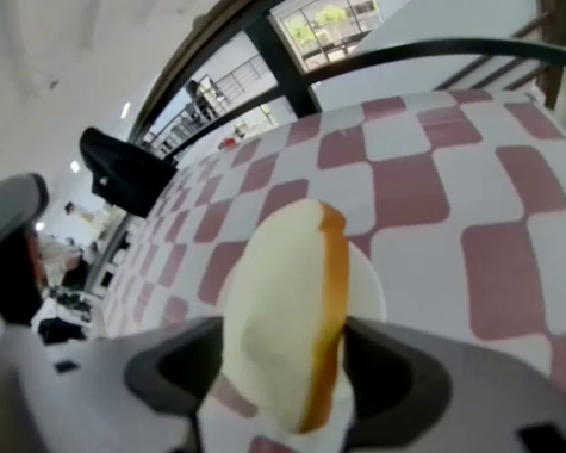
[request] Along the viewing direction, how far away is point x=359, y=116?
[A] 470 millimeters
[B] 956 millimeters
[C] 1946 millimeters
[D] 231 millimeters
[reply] D
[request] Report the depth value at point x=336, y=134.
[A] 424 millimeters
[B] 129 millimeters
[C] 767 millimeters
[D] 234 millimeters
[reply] D
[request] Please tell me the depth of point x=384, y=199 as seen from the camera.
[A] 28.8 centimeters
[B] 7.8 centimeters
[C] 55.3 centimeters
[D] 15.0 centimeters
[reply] D
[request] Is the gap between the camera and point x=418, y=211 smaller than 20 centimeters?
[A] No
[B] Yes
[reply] B
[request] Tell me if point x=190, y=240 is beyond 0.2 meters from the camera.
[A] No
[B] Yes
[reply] B
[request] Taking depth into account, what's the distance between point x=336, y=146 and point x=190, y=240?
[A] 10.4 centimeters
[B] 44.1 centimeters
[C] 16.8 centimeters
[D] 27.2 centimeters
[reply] D
